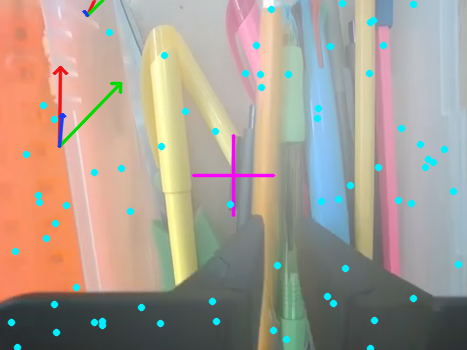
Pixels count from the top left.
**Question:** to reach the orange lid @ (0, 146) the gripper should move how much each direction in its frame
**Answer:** The fingertips need to go 0.122 m to the left, 0.022 m up and 0.036 m forward.

